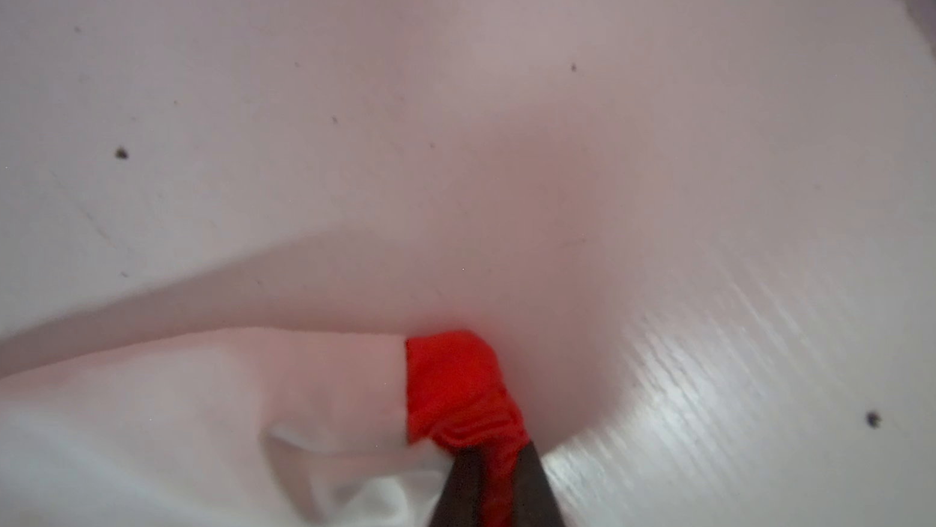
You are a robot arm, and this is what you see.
What's the range from the camera to the red cuff in inches? Answer in a sentence.
I'd say 3.3 inches.

Left of the end effector or right of it, where's the white sleeve? Tell me briefly.
From what I can see, left.

What lateral and vertical jog brings the TCP onto the line toward the red cuff in inches? Answer in a sentence.
It needs 0.4 inches left and 0.8 inches up.

